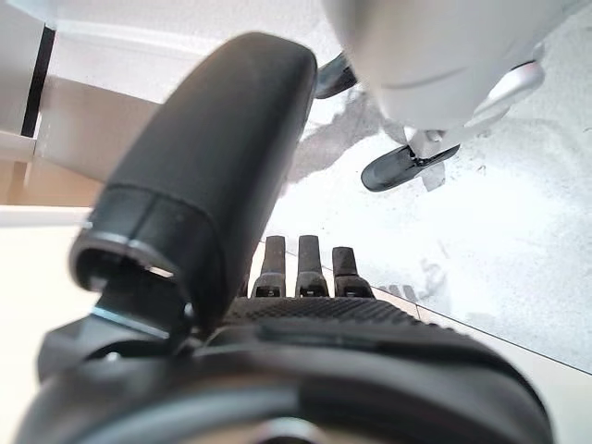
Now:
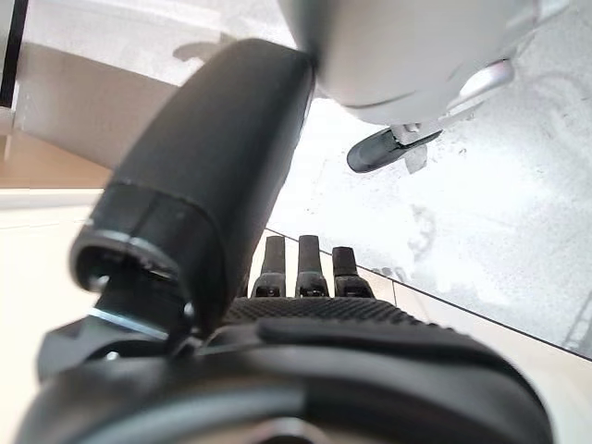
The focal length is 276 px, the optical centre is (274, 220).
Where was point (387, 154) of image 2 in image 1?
[403, 173]
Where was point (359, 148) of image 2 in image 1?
[374, 166]
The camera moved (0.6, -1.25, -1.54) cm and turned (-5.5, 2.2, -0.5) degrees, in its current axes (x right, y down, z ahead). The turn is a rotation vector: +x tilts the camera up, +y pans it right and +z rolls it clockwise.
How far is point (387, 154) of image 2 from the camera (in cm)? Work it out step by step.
Same point in image 1: (403, 173)
Lens distortion: small
With the camera's turn undone = (403, 173) rotated by (5.5, -2.2, 0.5) degrees = (393, 147)
Parallax in y = 147 - 154 = -7 px, too small to triangulate
Depth ≈ 57.7 cm
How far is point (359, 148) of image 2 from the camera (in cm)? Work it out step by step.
Same point in image 1: (374, 166)
Lens distortion: small
With the camera's turn undone = (374, 166) rotated by (5.5, -2.2, 0.5) degrees = (365, 140)
Parallax in y = 140 - 148 = -8 px, too small to triangulate
Depth ≈ 61.3 cm
